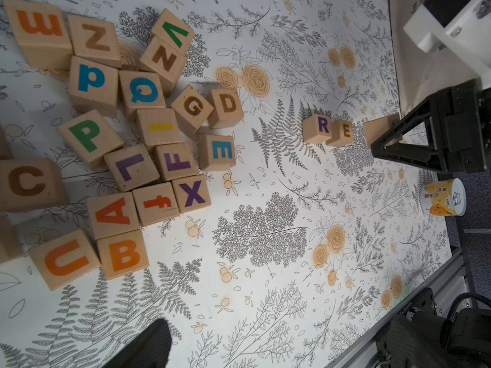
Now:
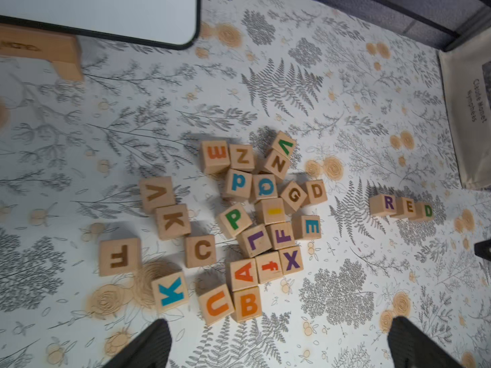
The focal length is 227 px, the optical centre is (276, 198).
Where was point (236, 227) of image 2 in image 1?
[92, 148]
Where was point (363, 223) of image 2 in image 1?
[295, 151]
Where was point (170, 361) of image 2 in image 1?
[4, 347]
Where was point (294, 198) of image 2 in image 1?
[193, 111]
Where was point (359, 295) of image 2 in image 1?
[290, 231]
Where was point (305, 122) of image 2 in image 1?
[214, 12]
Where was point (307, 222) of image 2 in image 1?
[215, 144]
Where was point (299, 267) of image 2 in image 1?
[205, 201]
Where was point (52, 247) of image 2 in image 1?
out of view
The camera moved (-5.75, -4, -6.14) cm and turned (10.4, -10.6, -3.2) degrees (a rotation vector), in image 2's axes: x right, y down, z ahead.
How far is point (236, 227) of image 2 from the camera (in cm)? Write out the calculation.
In image 1: (92, 148)
Lens distortion: small
Without the rotation = (92, 148) rotated by (-10.4, 10.6, 3.2) degrees = (158, 186)
Parallax in x = 158 − 236 = -78 px
Pixels from centre = 158 − 276 = -118 px
Depth = (focal length × move right − pixels from centre × move ahead) / parallax = (227 × (-5.75) − (-118) × (-6.14)) / (-78) = (-1305.25 − 724.52) / (-78) = -2029.77 / (-78) = 26.0 cm
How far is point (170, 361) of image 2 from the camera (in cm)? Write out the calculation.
In image 1: (4, 347)
Lens distortion: small, but non-square pixels can throw off triangulation
Depth ≈ 23.2 cm
